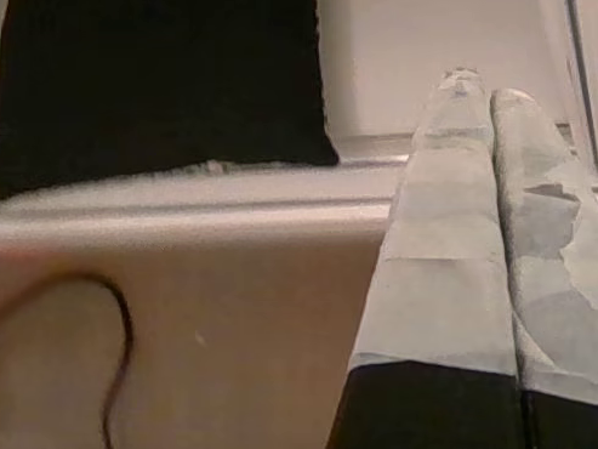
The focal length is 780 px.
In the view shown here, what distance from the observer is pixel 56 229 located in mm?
1010

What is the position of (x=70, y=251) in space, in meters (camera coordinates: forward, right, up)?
(1.073, -0.289, -0.032)

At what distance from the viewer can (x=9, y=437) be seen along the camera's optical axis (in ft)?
3.456

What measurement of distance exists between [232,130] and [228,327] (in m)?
0.256

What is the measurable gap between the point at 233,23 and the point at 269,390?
417 mm

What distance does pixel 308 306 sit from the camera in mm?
938

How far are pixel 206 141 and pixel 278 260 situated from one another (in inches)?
7.37

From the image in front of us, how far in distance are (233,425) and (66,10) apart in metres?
0.523

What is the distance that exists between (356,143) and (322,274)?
16.6cm

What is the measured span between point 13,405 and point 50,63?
0.430 metres

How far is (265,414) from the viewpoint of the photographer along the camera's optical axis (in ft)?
3.060

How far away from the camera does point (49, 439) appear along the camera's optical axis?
3.384 ft

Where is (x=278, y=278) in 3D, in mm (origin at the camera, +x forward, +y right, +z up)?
(959, -21, -63)

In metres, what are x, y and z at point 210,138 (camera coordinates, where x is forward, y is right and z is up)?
(0.850, -0.091, 0.092)

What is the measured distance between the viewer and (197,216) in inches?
36.88

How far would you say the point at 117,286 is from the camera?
103.9cm

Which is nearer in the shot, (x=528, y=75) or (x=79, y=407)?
(x=528, y=75)

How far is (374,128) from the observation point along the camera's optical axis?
869mm

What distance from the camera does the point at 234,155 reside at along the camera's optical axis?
837 mm
